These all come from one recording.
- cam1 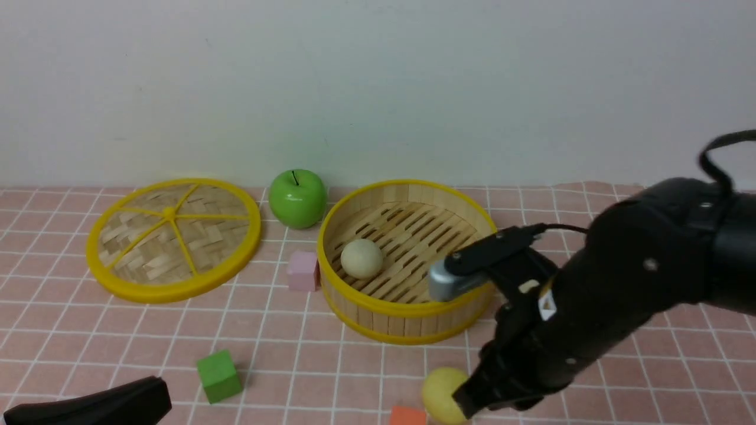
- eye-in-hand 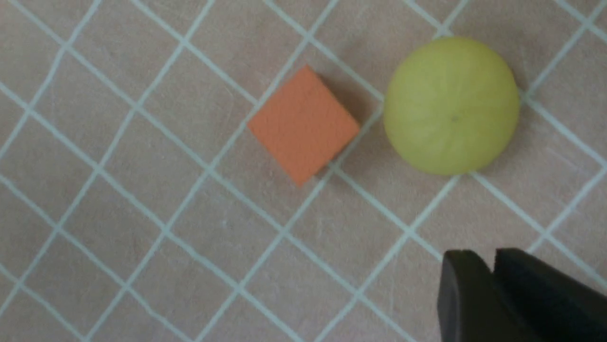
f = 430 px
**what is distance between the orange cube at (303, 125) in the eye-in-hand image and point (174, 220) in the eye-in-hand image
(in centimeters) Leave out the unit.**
10.7

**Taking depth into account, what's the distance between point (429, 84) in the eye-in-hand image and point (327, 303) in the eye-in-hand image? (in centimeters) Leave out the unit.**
12.7

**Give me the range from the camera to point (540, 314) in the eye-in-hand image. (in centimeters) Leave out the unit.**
8.4

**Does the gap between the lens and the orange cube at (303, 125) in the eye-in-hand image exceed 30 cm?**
no

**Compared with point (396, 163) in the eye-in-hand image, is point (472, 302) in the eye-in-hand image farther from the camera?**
no

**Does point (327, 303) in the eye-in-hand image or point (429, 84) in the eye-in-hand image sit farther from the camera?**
point (327, 303) in the eye-in-hand image

